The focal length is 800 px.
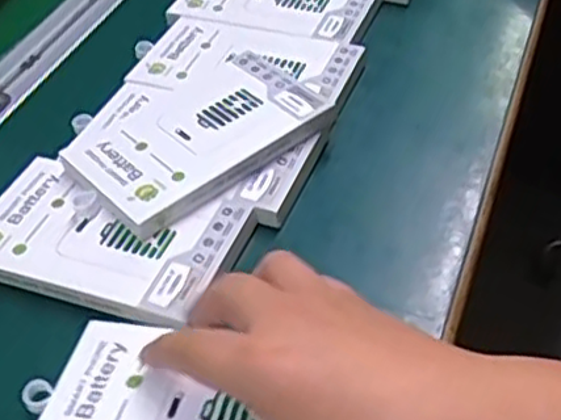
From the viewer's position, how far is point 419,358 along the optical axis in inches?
10.73

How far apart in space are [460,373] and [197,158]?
0.677 ft

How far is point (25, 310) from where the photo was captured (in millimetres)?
397

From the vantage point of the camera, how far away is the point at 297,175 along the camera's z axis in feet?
1.446

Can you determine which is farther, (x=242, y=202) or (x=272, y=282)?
(x=242, y=202)

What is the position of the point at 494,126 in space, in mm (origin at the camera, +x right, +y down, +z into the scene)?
(127, -50, 470)

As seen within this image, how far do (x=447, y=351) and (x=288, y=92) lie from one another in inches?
8.67

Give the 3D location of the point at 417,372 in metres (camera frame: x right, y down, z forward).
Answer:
(0.045, 0.054, 0.266)

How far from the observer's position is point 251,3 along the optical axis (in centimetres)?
55.8

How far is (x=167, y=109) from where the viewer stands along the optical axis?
459 mm

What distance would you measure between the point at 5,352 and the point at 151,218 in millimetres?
90

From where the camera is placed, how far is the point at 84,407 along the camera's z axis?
342mm

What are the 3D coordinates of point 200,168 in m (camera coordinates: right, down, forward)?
(-0.041, -0.022, 0.420)

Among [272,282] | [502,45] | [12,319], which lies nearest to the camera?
[272,282]

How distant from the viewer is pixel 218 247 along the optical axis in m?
0.402

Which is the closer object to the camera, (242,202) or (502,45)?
(242,202)

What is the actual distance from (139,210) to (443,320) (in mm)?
157

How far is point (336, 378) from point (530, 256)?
1029mm

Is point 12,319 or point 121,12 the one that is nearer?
point 12,319

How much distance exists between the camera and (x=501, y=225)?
1.219 metres

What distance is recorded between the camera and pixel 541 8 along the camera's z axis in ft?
1.888

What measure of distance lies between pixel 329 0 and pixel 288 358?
1.126ft

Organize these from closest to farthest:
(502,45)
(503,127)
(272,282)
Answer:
1. (272,282)
2. (503,127)
3. (502,45)
